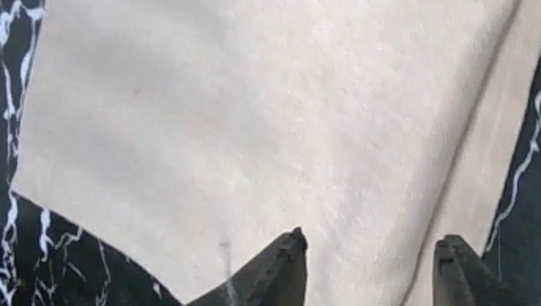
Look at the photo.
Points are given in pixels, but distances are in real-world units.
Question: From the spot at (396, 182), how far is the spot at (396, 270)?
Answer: 1.3in

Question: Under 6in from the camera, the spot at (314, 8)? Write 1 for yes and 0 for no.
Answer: 0

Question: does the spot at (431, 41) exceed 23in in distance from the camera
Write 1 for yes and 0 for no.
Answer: 0

